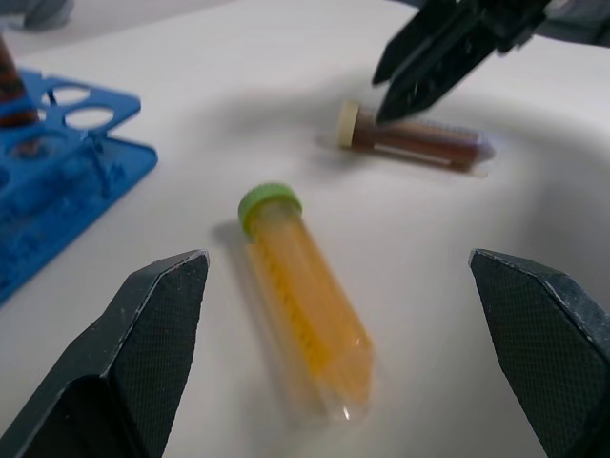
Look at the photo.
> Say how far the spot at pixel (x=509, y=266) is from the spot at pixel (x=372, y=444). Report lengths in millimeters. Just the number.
89
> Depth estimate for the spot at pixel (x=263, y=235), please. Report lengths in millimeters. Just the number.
189
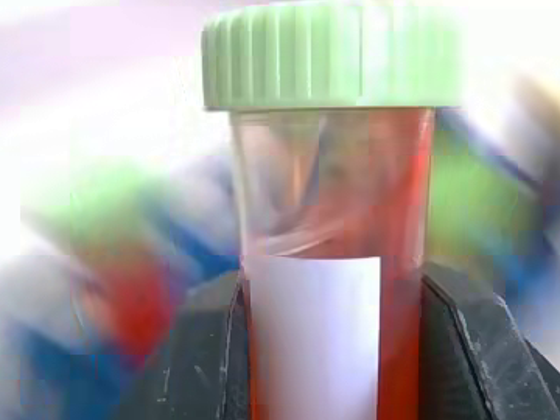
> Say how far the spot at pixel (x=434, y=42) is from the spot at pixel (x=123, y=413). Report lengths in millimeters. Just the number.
54
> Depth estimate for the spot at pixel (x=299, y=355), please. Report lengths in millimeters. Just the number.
77
